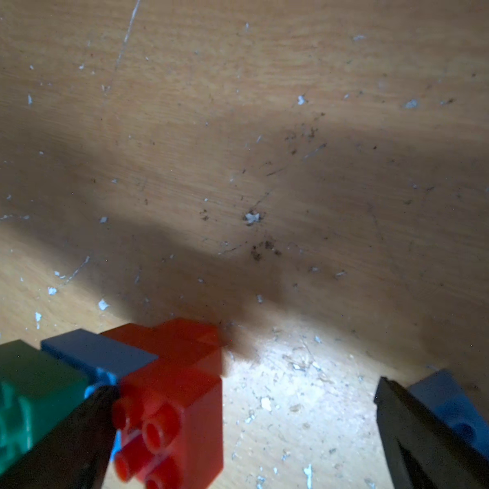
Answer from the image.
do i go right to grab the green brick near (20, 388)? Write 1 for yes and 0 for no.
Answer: 0
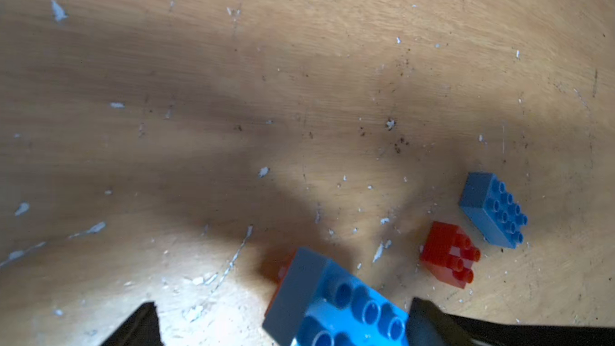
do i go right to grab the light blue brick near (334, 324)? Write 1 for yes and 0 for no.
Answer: 1
